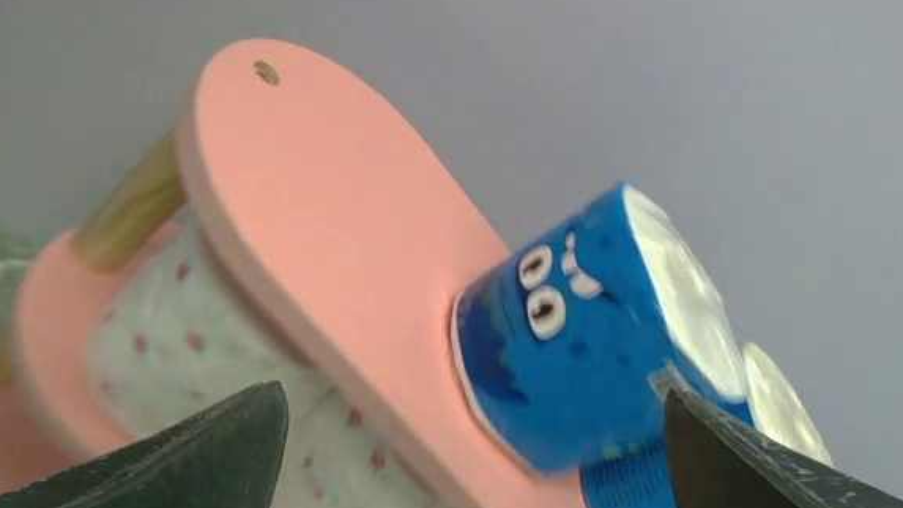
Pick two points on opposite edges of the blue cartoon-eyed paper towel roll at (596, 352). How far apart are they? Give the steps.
Physical size ≈ 10.4 cm
Endpoints: (544, 235), (636, 443)
Size in pixels = √((636 - 544)² + (443 - 235)²) = 227 px
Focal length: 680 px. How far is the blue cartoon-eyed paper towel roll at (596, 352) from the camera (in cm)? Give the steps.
Distance = focal length × physical size / size in pixels = 680 × 10.4 / 227 = 31.2 cm
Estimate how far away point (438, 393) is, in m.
0.308
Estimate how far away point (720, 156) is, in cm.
54.4
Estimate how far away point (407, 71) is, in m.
0.483
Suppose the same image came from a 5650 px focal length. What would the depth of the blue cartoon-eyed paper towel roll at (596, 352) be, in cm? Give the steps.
Distance = focal length × physical size / size in pixels = 5650 × 10.4 / 227 = 258.9 cm
